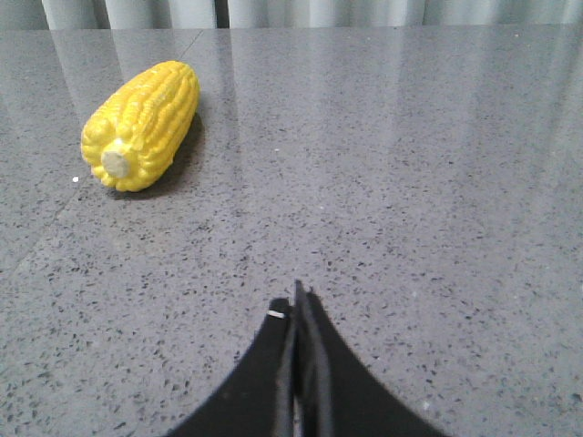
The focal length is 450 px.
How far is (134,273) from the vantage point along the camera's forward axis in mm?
211

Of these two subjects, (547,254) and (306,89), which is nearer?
(547,254)

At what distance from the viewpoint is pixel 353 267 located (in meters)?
0.212

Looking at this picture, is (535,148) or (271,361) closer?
(271,361)

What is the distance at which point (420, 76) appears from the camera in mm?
450

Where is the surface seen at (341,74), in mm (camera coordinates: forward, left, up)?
(463, -54, 138)

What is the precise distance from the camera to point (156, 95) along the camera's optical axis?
0.920ft

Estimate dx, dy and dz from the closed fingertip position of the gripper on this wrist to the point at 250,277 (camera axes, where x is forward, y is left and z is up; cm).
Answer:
(9.1, 2.1, 0.0)

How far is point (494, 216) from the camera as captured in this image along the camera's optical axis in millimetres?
245

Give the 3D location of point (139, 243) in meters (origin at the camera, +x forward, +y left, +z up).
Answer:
(0.229, 0.076, -0.018)

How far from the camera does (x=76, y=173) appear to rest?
0.960ft

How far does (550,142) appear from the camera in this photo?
1.051 ft

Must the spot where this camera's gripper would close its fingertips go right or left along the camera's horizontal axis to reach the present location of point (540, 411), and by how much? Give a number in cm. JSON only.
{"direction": "right", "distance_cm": 8.1}

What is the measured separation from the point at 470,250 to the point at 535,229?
0.042m

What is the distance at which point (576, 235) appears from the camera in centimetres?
23.0

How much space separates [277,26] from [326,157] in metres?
0.430

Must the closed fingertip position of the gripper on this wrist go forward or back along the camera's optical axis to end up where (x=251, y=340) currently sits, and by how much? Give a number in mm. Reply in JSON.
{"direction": "forward", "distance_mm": 60}

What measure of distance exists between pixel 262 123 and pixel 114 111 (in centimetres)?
13.0

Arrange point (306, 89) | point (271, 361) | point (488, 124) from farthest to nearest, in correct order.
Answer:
point (306, 89), point (488, 124), point (271, 361)

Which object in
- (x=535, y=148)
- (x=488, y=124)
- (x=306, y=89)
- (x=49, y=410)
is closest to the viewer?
(x=49, y=410)

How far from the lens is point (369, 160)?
302mm

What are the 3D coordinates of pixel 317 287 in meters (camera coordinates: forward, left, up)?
(0.201, -0.013, -0.036)

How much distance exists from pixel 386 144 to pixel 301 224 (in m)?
0.117

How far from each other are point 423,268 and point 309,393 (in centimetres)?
14.7

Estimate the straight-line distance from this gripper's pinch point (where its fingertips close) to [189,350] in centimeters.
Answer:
7.4

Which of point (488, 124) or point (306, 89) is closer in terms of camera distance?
point (488, 124)

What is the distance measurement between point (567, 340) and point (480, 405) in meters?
0.051
